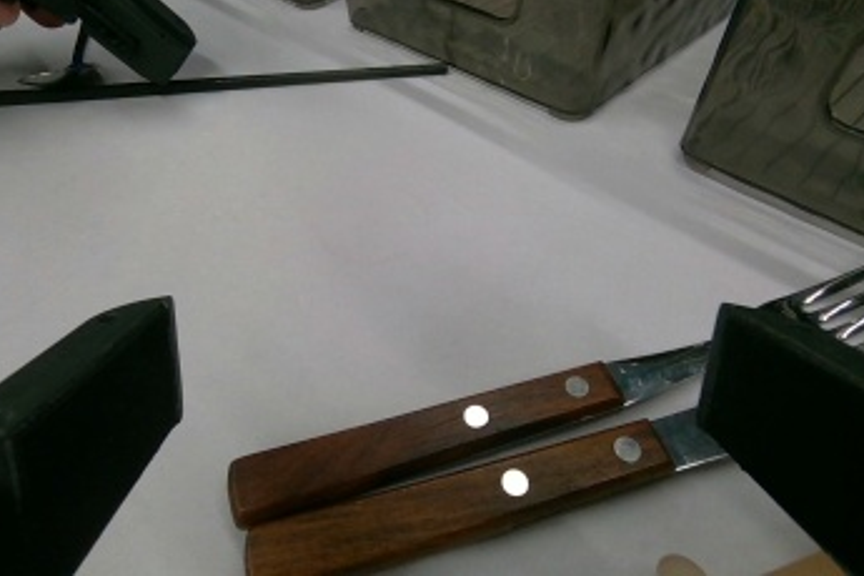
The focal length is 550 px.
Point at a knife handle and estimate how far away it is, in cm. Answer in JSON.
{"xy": [289, 479], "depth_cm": 12.4}
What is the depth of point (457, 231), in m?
0.18
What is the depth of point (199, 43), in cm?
30.0
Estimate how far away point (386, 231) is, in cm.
18.9
